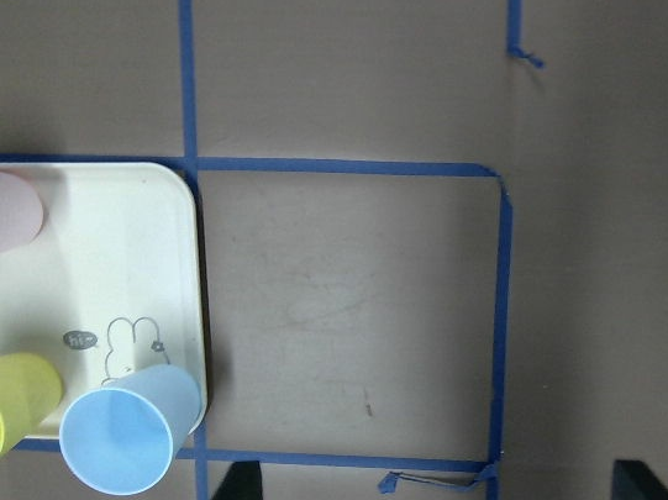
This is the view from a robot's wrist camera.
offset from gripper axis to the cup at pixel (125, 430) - Left: 22 centimeters and down: 10 centimeters
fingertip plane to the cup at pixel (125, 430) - 27 centimeters
